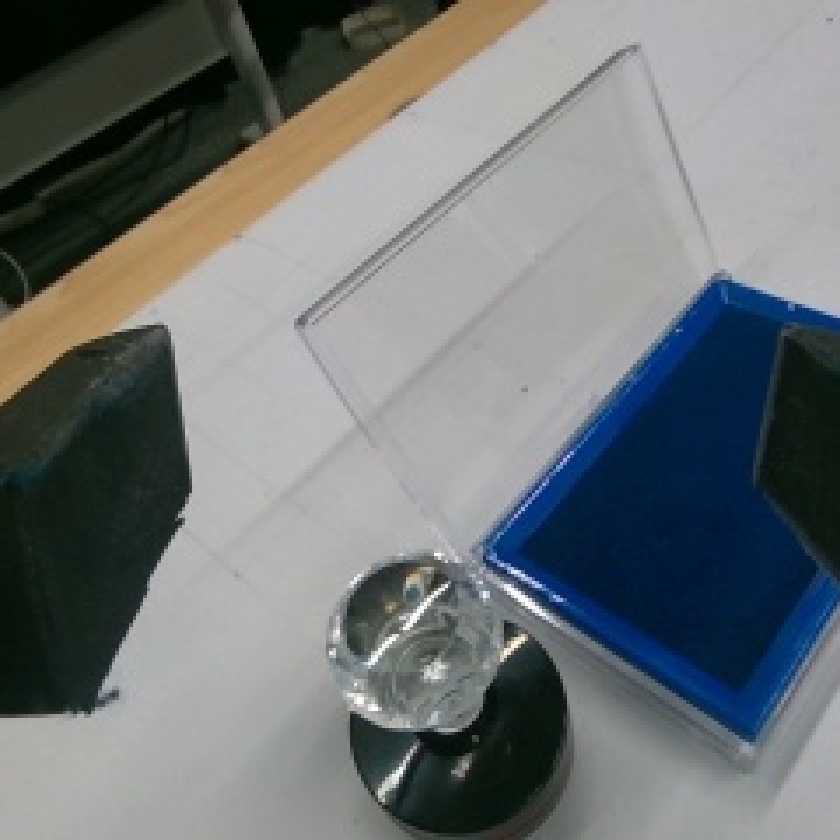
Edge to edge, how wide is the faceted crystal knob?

3.3 cm.

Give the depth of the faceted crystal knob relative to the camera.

14.5 cm.

